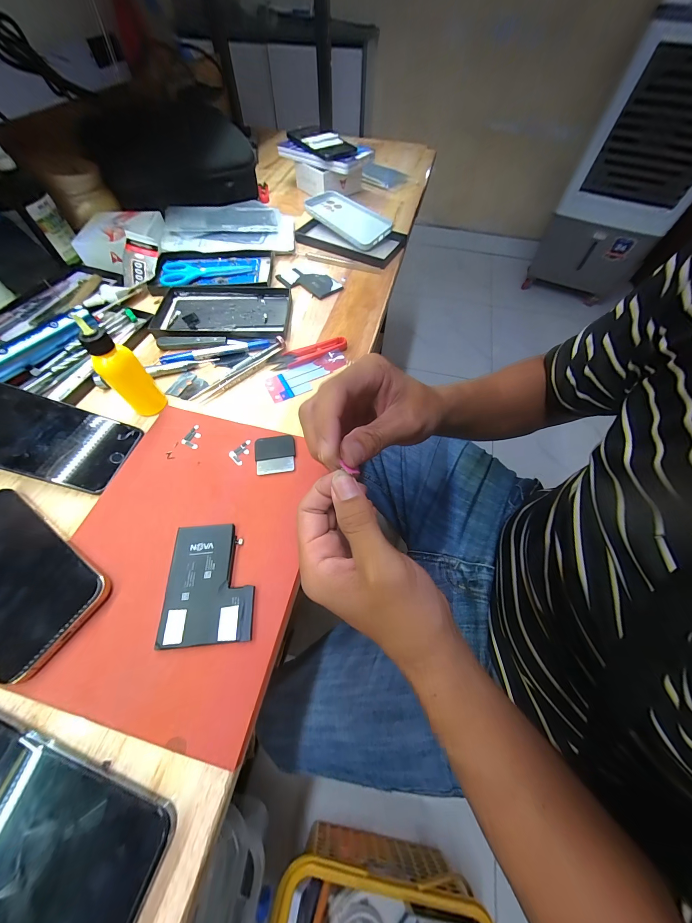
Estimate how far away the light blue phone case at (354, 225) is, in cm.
53.2
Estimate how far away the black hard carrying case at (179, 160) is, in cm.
51.5
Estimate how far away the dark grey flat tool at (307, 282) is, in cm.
45.5
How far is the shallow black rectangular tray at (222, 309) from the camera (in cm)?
41.0
